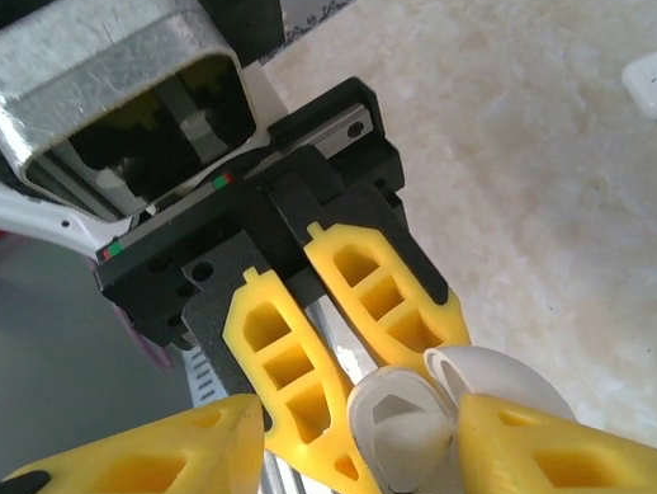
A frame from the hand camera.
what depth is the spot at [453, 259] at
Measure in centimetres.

about 43.1 centimetres

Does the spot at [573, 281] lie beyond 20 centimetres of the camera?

yep

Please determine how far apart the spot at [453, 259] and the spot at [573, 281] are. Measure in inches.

about 3.9 inches

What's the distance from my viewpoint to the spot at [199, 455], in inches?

about 2.8 inches

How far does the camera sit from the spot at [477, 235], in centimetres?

about 42.9 centimetres

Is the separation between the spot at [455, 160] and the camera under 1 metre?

yep

